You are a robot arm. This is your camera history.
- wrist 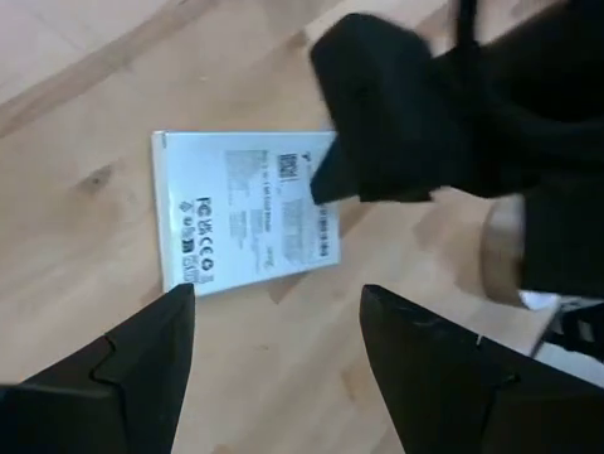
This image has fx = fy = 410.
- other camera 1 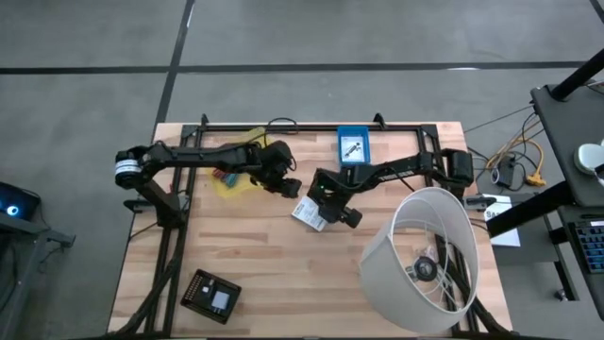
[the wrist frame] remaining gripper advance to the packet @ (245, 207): 11.7 centimetres
